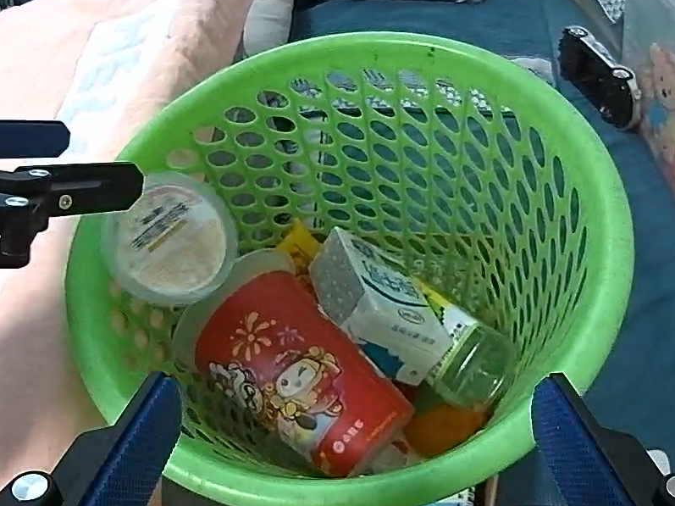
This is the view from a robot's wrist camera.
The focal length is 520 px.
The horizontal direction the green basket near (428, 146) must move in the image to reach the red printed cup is left.
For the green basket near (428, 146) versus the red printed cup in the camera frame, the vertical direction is up.
